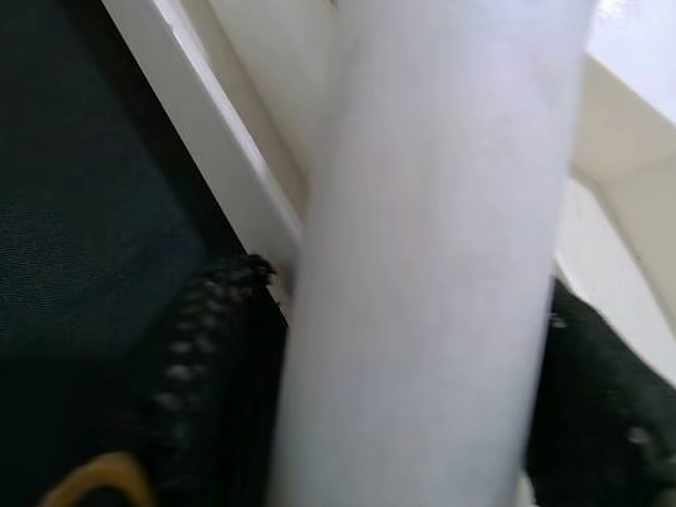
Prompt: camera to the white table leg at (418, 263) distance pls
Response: 62 millimetres

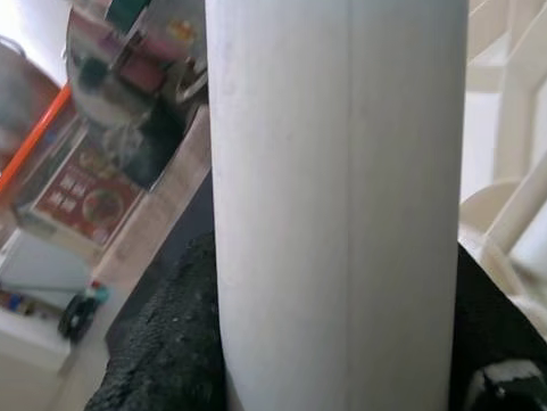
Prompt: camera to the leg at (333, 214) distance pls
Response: 55 millimetres

